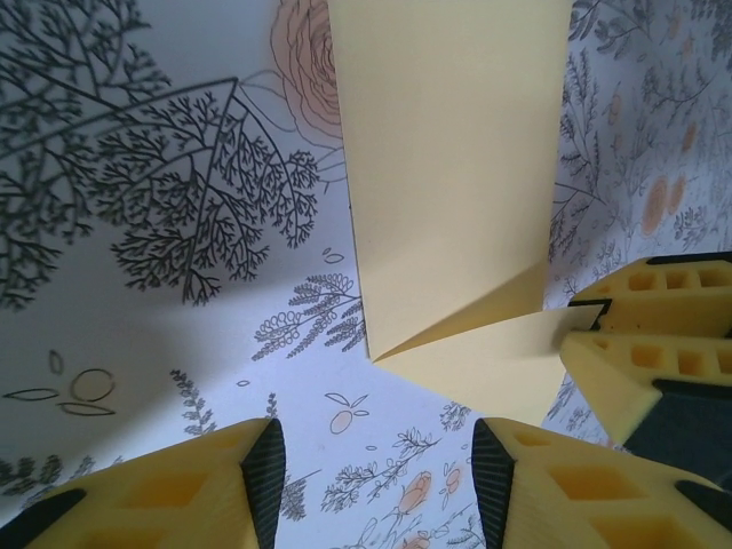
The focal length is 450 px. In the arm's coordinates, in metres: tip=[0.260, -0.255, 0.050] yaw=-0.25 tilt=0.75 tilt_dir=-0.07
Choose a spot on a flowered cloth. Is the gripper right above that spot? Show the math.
Flowered cloth: pixel (137, 229)
Spot straight below the gripper: (285, 372)
Error right in the image ≈ -0.030 m
Error up in the image ≈ 0.044 m
Image right, in the arm's axes = (cos(yaw), sin(yaw)) = (cos(-0.25), sin(-0.25)) = (0.969, -0.247)
Image up, in the arm's axes = (-sin(yaw), cos(yaw)) = (0.247, 0.969)
Move = error right × image right + error up × image up = -0.030 × (0.969, -0.247) + 0.044 × (0.247, 0.969) = (-0.018, 0.050) m
Target = tip + move = (0.260, -0.255) + (-0.018, 0.050) = (0.242, -0.205) m
Distance to move = √((-0.018)² + 0.050²) = 0.053 m
Lined up (within 0.02 m)? 0.053 ≥ 0.02, so no
